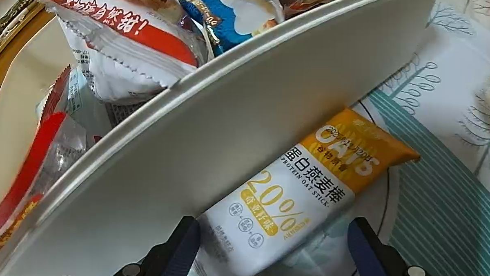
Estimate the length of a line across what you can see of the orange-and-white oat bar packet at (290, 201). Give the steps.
Real size: about 3.5 cm
Opposite edges: (264, 169), (314, 230)
Apparent size = sqrt((314 - 264)^2 + (230 - 169)^2) = 79 px
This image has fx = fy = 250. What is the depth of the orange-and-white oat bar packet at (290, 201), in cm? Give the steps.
Depth = focal length * real size / apparent size = 250 * 3.5 / 79 = 11.1 cm
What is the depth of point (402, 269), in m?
0.07
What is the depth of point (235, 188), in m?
0.12
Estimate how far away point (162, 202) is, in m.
0.09
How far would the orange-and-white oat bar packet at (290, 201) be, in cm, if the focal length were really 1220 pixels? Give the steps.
Depth = focal length * real size / apparent size = 1220 * 3.5 / 79 = 54.1 cm
